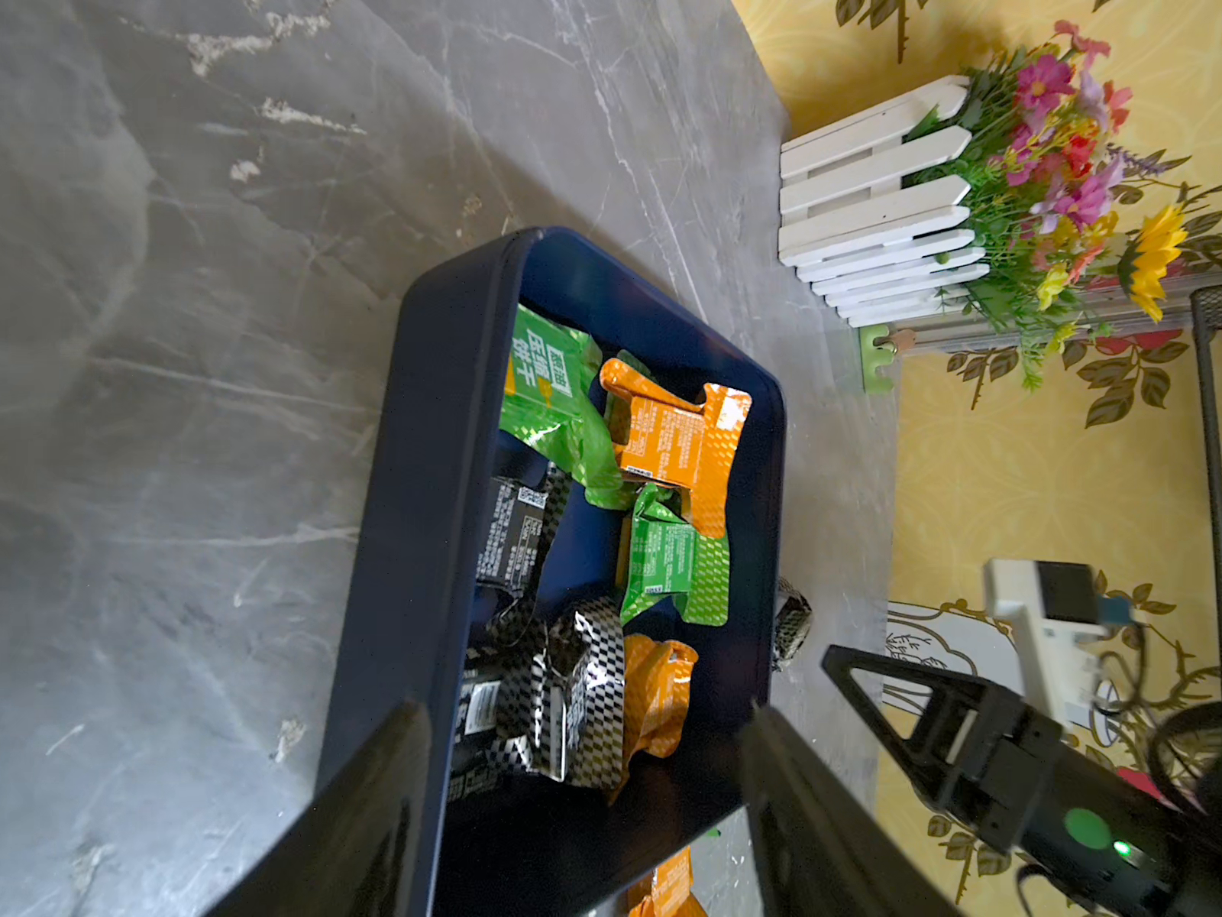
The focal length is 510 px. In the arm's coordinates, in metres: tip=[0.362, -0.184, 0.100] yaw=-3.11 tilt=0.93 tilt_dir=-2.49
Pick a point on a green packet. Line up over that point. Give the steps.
Green packet: at (676, 562)
Where the gripper would land: (438, 665)
Offset right in the image ~ 0.152 m
Offset up in the image ~ -0.001 m
Image right, in the arm's axes = (cos(yaw), sin(yaw)) = (cos(-3.11), sin(-3.11)) = (-1.000, -0.032)
Image up, in the arm's axes = (-sin(yaw), cos(yaw)) = (0.032, -1.000)
Move = offset right * image right + offset up * image up = 0.152 * (-1.000, -0.032) + (-0.001) * (0.032, -1.000) = (-0.152, -0.004) m
Goal = tip + move = (0.362, -0.184) + (-0.152, -0.004) = (0.210, -0.188) m
Distance to move = sqrt((-0.152)**2 + (-0.004)**2) = 0.152 m
Lined up before the move (within 0.02 m)? 0.152 >= 0.02, so no
